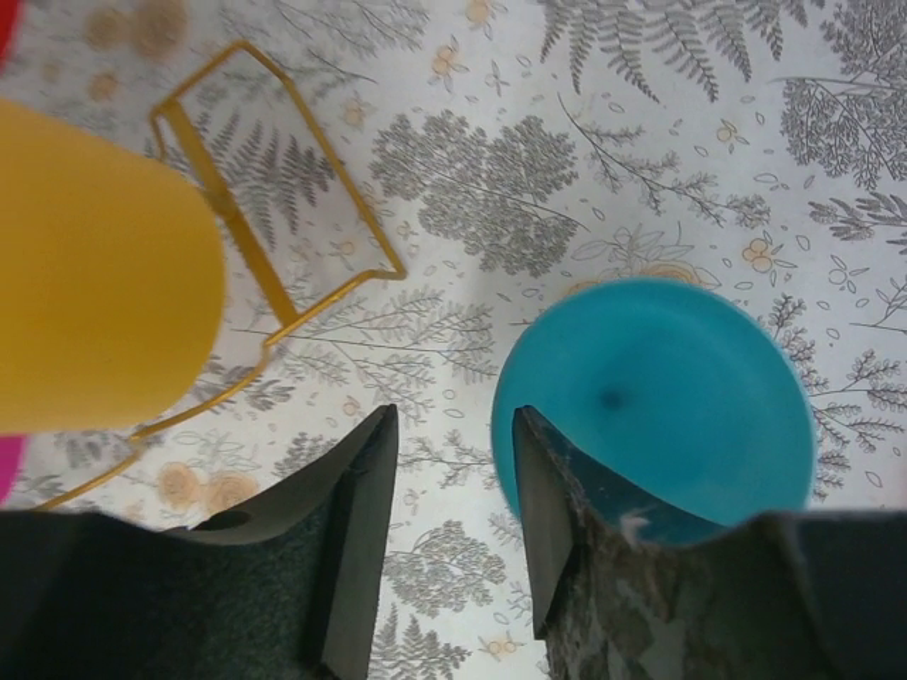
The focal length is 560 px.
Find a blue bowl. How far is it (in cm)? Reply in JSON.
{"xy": [654, 374], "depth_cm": 16.7}
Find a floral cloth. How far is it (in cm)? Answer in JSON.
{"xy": [540, 149], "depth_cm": 31.3}
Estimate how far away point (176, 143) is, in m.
0.36
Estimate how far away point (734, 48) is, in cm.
29.3
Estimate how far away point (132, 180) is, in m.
0.13
